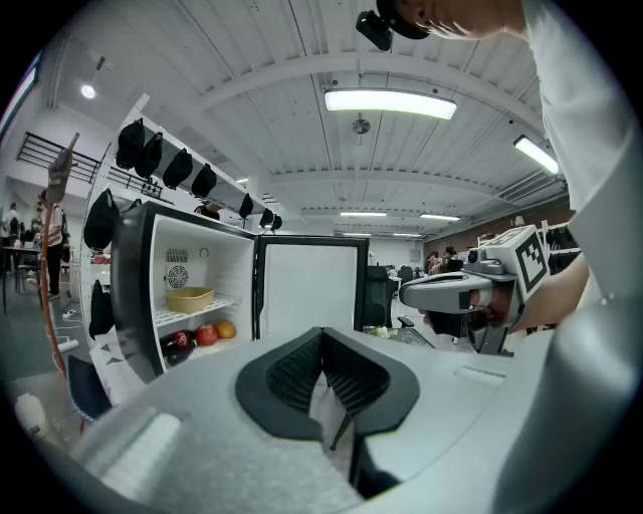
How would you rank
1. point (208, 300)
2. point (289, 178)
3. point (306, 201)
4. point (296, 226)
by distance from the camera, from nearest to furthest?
1. point (208, 300)
2. point (289, 178)
3. point (306, 201)
4. point (296, 226)

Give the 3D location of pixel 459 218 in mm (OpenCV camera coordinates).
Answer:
(4207, -1097, 3620)

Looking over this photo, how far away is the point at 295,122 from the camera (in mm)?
1646

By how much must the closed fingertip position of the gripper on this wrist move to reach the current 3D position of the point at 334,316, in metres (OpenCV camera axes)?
(0.037, 0.170, 0.408)

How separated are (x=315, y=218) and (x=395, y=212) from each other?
2.447m

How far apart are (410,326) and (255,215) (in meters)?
2.540

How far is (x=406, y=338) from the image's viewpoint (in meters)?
0.881

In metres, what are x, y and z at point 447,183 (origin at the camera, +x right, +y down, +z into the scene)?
(2.589, -1.464, 2.419)

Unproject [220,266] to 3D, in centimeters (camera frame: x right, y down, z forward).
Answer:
(-43.4, 5.3, 58.3)

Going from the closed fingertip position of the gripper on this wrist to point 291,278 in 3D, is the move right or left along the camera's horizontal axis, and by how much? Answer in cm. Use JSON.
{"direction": "left", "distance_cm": 11.7}

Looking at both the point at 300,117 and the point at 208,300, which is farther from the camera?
the point at 300,117

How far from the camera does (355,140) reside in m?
1.930

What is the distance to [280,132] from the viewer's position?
5.902 ft

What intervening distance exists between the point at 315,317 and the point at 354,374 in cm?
49.1

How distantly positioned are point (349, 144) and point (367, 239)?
2.256 metres

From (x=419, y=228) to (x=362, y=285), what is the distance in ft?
16.218

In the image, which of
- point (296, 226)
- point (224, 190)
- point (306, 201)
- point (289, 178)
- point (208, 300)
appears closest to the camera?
point (208, 300)

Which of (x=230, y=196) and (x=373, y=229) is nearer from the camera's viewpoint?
(x=230, y=196)

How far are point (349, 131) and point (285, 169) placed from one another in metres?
1.508

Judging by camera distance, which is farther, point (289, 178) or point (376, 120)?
point (289, 178)

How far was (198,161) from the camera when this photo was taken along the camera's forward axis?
2.701ft

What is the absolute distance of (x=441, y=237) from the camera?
14.065 ft

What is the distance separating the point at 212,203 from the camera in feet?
5.600

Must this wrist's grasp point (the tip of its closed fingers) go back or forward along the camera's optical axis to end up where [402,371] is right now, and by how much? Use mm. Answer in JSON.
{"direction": "back", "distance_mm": 65}

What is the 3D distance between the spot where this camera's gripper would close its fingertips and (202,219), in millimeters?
410

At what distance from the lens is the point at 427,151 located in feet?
6.134

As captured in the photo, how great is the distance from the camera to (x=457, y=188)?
2.389 metres
